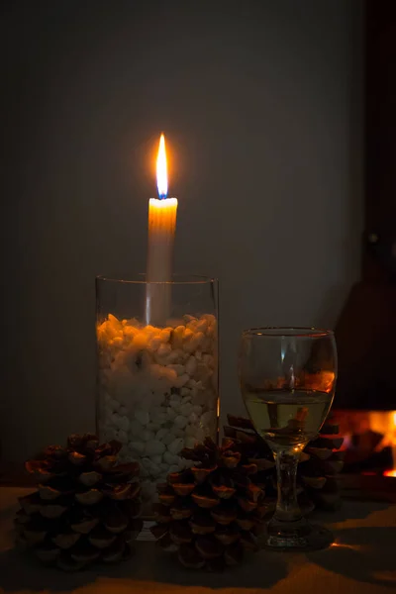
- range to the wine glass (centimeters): 77.6
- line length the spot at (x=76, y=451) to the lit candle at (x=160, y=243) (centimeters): 17.5
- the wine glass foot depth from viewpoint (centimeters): 79.1
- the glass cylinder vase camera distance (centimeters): 81.9
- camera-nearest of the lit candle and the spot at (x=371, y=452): lit candle
